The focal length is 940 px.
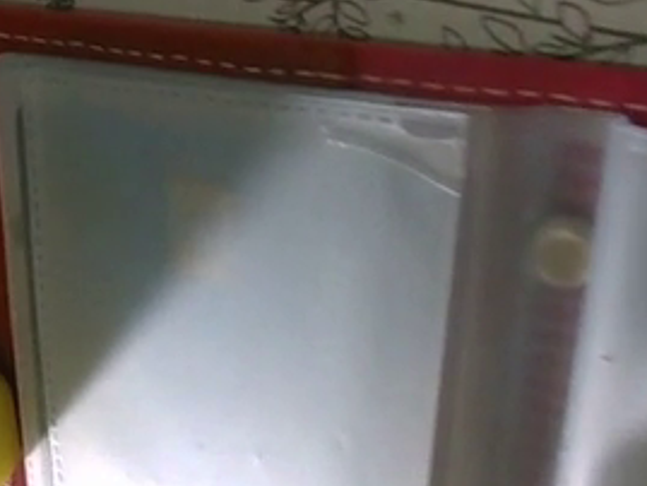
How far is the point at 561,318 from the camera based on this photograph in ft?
0.297

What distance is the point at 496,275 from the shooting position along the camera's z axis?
9.2 cm

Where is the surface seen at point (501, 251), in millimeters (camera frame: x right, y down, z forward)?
(17, 1, 91)

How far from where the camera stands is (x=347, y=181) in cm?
9.8

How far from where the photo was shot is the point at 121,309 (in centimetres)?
11.9

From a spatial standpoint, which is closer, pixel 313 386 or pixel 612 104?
pixel 612 104

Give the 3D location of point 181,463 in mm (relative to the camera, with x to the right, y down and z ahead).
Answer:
(-19, 29, 121)

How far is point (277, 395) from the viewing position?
110 mm

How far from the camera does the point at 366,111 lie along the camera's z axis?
95 mm

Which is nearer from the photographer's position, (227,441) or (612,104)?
(612,104)

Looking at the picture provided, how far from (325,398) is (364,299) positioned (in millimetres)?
14

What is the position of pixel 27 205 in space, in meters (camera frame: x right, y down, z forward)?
(-0.039, -0.005, 0.122)

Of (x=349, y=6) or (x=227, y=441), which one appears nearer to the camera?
(x=349, y=6)

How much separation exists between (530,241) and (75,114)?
0.057 m

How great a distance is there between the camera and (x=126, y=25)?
106mm

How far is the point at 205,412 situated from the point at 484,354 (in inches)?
1.53

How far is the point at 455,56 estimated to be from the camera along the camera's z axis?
89mm

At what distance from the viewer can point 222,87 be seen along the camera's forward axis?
10.2 centimetres

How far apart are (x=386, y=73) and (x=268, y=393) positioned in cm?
4.0

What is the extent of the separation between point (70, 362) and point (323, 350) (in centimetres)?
4.1
